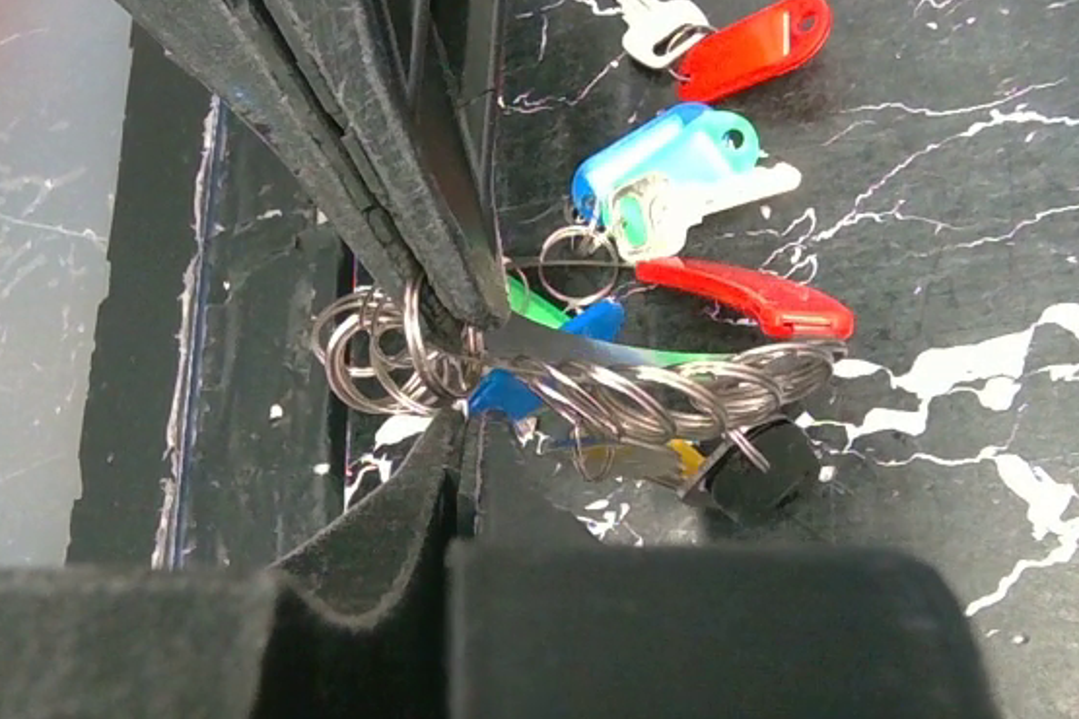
Operator: If the photo were a map with north at the top, would the red-capped key seen at (766,45) be north of the blue-capped key seen at (502,395)?
Robot: yes
Operator: Is it true that the red-capped key seen at (766,45) is closer to the camera than the blue-capped key seen at (502,395)?
Robot: no
Operator: If the photo is revealed on screen with an upward wipe, which of the red-capped key seen at (766,45) or the blue-capped key seen at (502,395) shows up first?
Robot: the blue-capped key
Operator: Which way would a fan aimed from the red-capped key seen at (766,45) at the blue-capped key seen at (502,395) push the air, left or right as seen by the camera?
Robot: left
Operator: With x increasing rightward in the image, would sorting the list [the blue-capped key seen at (502,395), the red-capped key seen at (766,45)] by ascending x leave it unchanged?
Robot: yes
